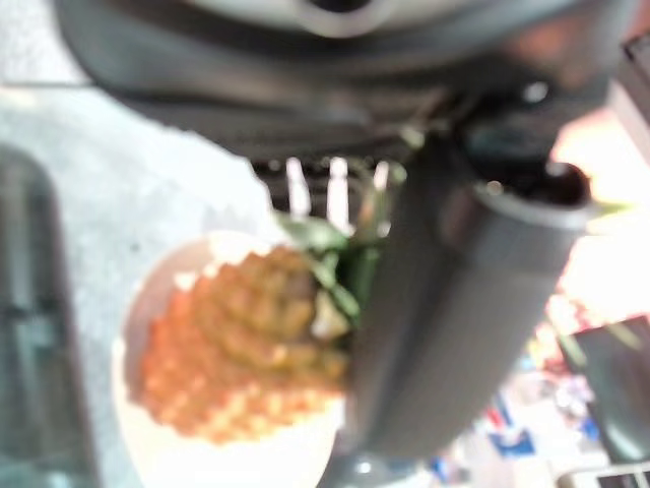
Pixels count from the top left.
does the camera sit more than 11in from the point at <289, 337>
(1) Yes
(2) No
(2) No
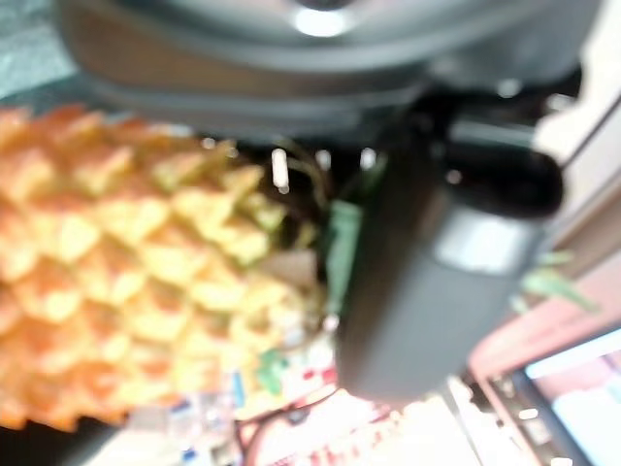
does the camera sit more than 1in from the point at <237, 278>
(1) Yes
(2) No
(1) Yes
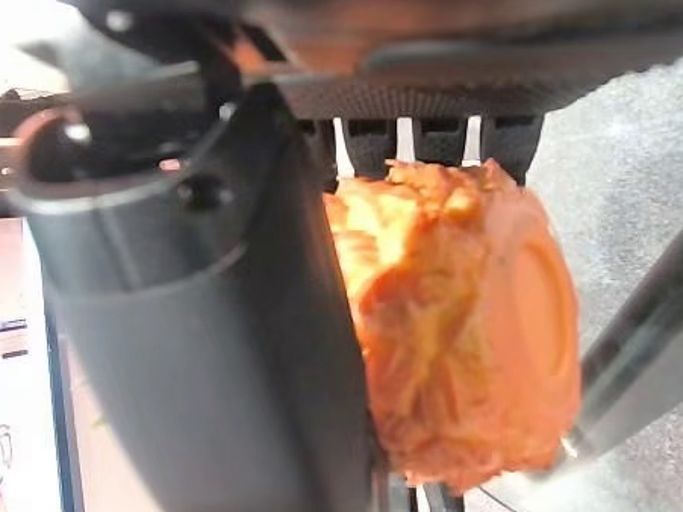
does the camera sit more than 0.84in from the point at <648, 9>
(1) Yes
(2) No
(1) Yes
